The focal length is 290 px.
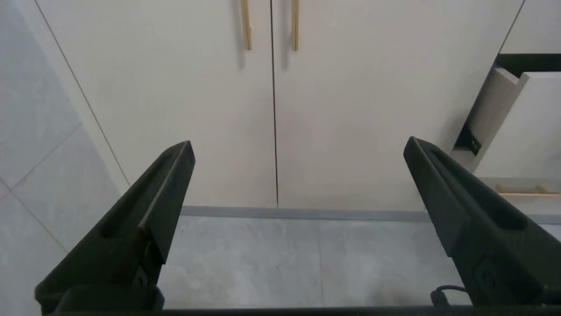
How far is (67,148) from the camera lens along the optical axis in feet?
1.95

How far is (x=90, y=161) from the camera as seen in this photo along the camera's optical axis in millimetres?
656

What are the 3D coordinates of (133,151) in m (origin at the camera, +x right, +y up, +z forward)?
(-0.348, 0.026, 0.680)

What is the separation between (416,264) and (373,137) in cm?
39.4

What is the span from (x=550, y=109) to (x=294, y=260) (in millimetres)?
629

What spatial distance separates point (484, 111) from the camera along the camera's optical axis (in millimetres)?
556

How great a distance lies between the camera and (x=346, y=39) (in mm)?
493

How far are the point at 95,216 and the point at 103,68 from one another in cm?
35.2

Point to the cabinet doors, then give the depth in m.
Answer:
(280,89), 0.560 m

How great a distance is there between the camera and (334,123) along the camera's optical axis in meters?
0.61

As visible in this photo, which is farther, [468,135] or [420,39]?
[468,135]

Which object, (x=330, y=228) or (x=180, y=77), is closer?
(x=180, y=77)

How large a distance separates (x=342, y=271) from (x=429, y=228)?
30.8 centimetres

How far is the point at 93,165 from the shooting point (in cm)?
66.5

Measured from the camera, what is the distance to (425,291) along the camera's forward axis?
710 millimetres

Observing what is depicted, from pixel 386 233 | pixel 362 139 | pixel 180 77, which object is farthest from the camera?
pixel 386 233

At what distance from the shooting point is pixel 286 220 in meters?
0.88

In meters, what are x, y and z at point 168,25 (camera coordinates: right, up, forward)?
(-0.191, 0.236, 0.491)
